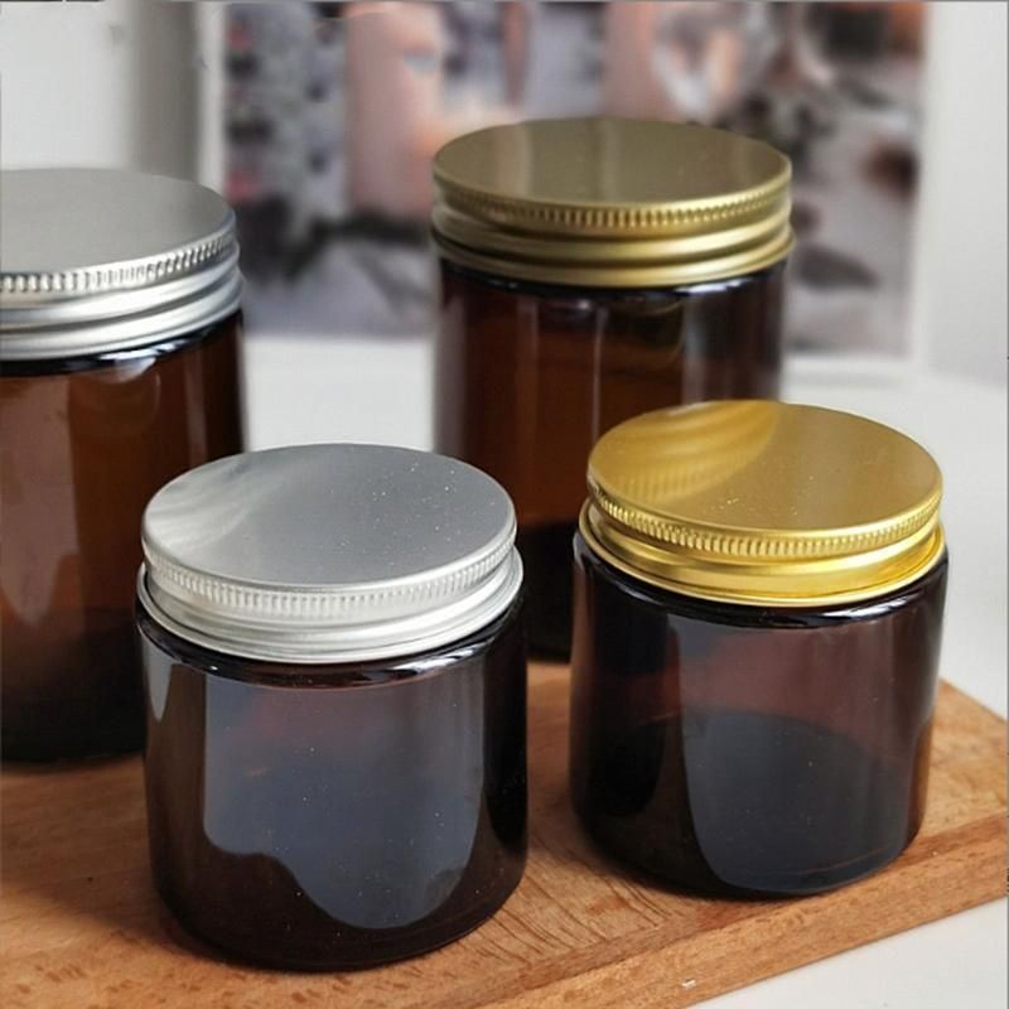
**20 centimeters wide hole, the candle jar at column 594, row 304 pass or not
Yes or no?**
Yes.

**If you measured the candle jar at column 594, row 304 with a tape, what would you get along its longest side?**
Roughly 11.8 centimeters.

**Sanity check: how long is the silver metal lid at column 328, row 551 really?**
Roughly 6.9 centimeters.

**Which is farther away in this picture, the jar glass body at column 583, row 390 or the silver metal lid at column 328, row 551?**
The jar glass body.

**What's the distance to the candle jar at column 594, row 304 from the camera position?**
Roughly 60.8 centimeters.

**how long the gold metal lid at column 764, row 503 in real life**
Roughly 6.8 centimeters.

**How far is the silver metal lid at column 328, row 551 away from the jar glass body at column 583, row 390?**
Roughly 10.7 centimeters.

